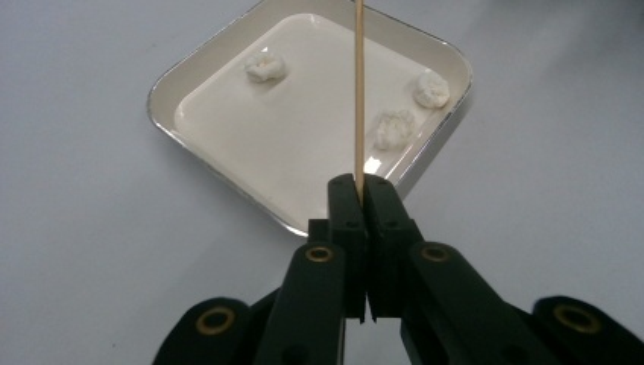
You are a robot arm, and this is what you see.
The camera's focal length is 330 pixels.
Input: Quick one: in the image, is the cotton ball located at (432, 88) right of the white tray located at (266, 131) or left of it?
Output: Right.
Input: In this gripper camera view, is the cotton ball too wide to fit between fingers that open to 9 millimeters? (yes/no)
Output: Yes.
